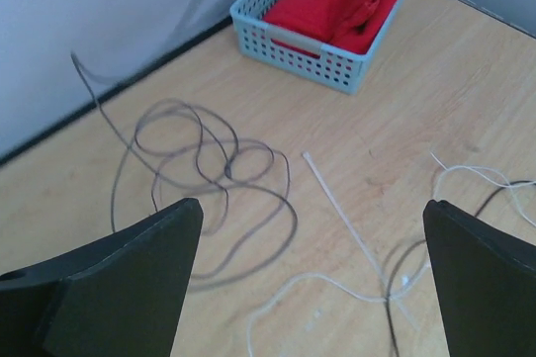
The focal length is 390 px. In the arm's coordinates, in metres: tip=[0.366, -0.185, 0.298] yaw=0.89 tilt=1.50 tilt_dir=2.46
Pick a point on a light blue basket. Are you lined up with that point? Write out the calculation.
Light blue basket: at (336, 68)
Going straight down, the gripper lands at: (293, 352)
Error right in the picture: about 0.051 m
Error up in the picture: about 0.354 m
Picture right, in the arm's axes = (cos(yaw), sin(yaw)) = (cos(0.89), sin(0.89)) = (0.629, 0.777)
Picture up, in the arm's axes = (-sin(yaw), cos(yaw)) = (-0.777, 0.629)
Move = error right * picture right + error up * picture up = 0.051 * (0.629, 0.777) + 0.354 * (-0.777, 0.629) = (-0.243, 0.262) m
Target = tip + move = (0.366, -0.185) + (-0.243, 0.262) = (0.123, 0.077) m
Distance to move = sqrt((-0.243)^2 + 0.262^2) = 0.357 m
Lined up (within 0.02 m)? 0.357 >= 0.02, so no
